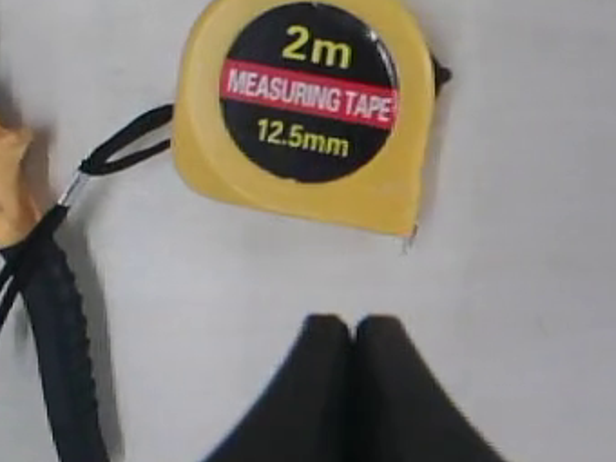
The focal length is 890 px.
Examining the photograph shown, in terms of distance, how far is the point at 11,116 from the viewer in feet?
0.74

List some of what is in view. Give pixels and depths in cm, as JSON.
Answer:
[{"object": "yellow tape measure", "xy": [308, 100], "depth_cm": 19.6}]

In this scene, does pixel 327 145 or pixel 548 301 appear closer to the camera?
pixel 327 145

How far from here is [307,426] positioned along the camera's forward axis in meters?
0.09

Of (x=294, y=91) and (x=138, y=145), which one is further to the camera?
(x=138, y=145)

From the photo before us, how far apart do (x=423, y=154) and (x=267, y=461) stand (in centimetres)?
12.6

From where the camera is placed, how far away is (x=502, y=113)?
0.704ft

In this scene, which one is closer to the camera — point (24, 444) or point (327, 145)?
point (327, 145)

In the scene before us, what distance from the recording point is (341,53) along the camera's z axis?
0.19m

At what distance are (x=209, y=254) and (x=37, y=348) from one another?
48 mm

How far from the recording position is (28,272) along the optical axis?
8.64 inches

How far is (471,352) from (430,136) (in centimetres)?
5.6

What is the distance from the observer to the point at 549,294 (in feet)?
0.73

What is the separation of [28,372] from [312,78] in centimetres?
11.1

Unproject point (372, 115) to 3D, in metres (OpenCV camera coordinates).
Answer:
(0.014, -0.026, 0.196)

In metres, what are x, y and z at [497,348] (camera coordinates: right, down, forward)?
(0.048, 0.029, 0.228)

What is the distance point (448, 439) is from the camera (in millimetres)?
86

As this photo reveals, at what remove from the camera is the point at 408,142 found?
19.6 cm
